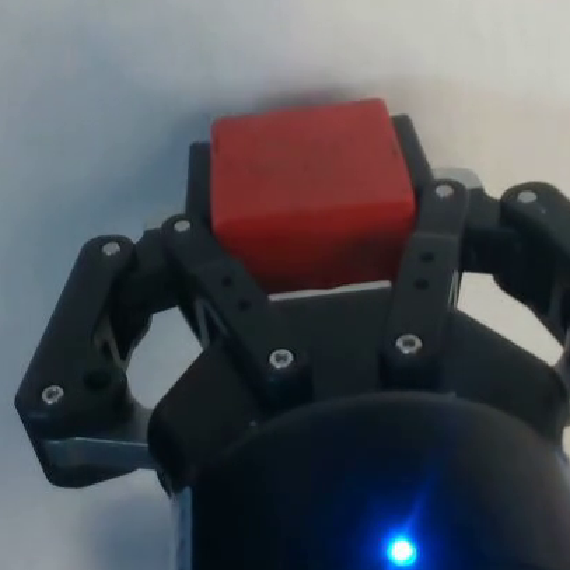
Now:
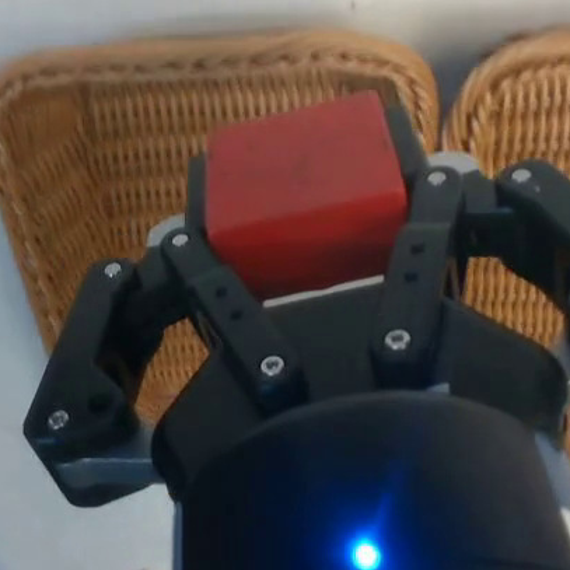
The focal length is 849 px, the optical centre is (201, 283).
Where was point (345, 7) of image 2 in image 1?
hidden
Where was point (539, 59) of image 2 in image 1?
out of view
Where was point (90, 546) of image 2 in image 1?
out of view
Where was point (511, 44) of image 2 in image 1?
out of view
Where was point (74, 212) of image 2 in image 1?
out of view
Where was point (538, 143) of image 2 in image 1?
out of view
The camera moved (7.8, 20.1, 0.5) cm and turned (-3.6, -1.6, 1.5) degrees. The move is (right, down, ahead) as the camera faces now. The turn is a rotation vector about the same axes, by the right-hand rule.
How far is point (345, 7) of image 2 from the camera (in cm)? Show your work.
In image 1: hidden, so can't triangulate
Depth ≈ 38.8 cm
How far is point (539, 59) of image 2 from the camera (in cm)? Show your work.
In image 1: out of view, so can't triangulate
Depth ≈ 38.5 cm
